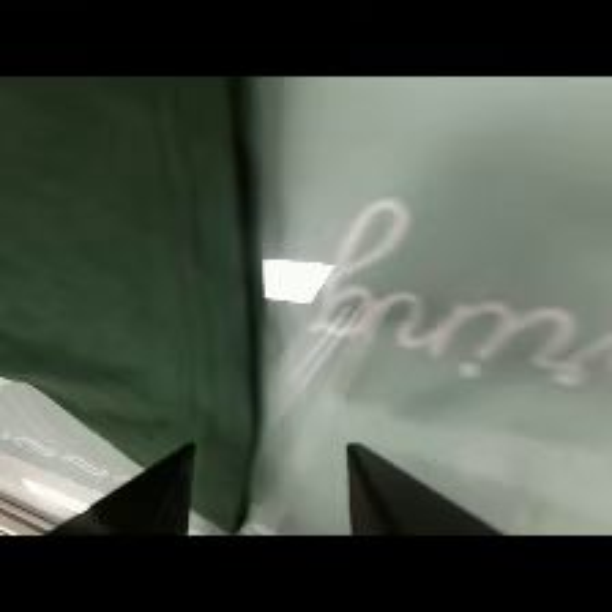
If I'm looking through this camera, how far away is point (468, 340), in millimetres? 148
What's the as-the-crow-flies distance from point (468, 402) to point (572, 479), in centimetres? 3.2
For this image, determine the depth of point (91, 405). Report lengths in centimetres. 27.5
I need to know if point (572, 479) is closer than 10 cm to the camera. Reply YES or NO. NO
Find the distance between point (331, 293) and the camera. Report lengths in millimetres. 162
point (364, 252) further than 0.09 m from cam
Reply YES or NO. YES
